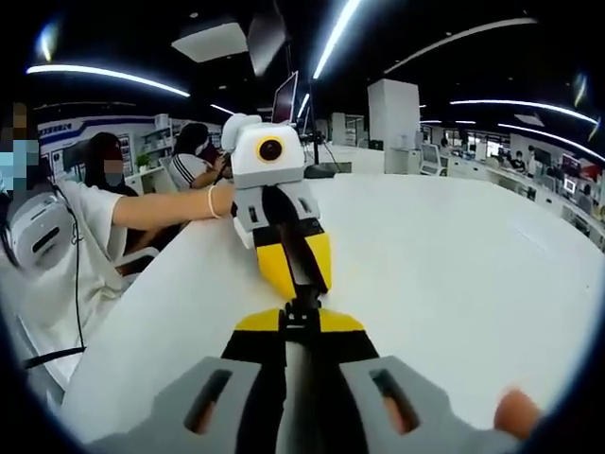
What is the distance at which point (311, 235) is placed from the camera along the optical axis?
17.8 centimetres

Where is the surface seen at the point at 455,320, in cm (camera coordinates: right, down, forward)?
(11.8, 7.2, 10.8)

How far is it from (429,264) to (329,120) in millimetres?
6047

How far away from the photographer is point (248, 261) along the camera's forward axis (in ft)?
0.661

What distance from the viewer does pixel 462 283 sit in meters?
0.141

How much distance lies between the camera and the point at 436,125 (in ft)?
14.061

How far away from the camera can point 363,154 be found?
6.587 ft

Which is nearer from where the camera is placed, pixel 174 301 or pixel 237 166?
pixel 174 301

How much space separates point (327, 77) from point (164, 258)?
5.446 meters

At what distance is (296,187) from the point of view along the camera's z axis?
220 mm

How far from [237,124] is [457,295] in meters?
0.287

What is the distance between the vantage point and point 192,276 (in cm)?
17.6

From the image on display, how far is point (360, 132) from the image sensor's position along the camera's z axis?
5298 millimetres

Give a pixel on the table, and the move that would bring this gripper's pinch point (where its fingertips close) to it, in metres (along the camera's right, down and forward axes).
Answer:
(454, 246), offset (0.184, -0.031, 0.074)

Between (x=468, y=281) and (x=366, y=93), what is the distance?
19.911 ft

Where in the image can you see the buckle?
[301,308]

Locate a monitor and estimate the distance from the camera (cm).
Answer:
[284,95], 81.3 cm

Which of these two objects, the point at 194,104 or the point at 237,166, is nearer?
the point at 237,166

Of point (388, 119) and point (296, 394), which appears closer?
point (296, 394)

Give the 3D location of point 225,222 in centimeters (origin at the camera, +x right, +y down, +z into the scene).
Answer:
(-12.0, -0.7, 30.1)
